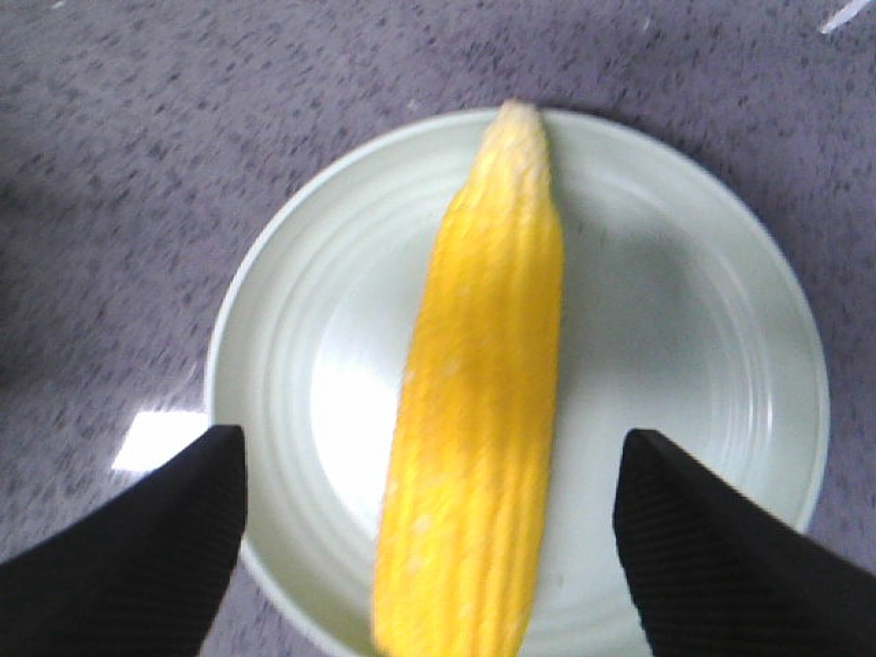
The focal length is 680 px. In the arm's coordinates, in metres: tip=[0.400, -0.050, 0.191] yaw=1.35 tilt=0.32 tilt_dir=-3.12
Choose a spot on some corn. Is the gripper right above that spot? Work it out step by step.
Corn: pixel (470, 461)
Spot straight below the gripper: (461, 394)
Error right in the picture ≈ 0.002 m
Error up in the picture ≈ -0.020 m
Picture right, in the arm's axes = (cos(yaw), sin(yaw)) = (cos(1.35), sin(1.35)) = (0.219, 0.976)
Picture up, in the arm's axes = (-sin(yaw), cos(yaw)) = (-0.976, 0.219)
Move = error right * picture right + error up * picture up = 0.002 * (0.219, 0.976) + (-0.020) * (-0.976, 0.219) = (0.020, -0.002) m
Goal = tip + move = (0.400, -0.050) + (0.020, -0.002) = (0.420, -0.052) m
Length of the move = sqrt(0.020^2 + (-0.002)^2) = 0.02010 m
Lined up (within 0.02 m)? 0.02010 >= 0.02, so no
